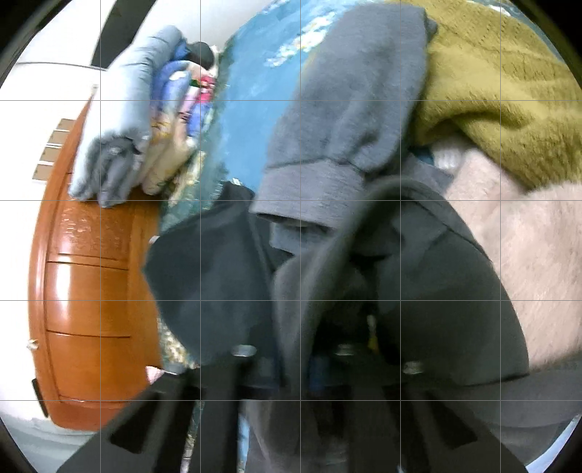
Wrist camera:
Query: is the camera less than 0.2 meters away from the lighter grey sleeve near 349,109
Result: Yes
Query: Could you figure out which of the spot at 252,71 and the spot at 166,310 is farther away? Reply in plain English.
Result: The spot at 252,71, by depth.
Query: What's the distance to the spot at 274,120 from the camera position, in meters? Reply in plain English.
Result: About 0.376 meters.
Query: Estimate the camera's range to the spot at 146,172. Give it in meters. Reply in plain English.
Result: 0.664 meters or so.
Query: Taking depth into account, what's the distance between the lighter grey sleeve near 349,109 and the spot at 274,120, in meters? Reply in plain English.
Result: I'd say 0.301 meters.
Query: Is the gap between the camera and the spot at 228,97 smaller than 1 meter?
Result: Yes
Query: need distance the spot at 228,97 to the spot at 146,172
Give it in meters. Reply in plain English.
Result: They're about 0.403 meters apart.
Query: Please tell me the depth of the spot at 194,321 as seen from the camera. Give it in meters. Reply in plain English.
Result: It's about 0.315 meters away.
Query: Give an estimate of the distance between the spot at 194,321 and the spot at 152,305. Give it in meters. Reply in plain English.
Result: Estimated: 0.602 meters.
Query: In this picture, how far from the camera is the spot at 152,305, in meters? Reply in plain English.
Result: The depth is 0.751 meters.
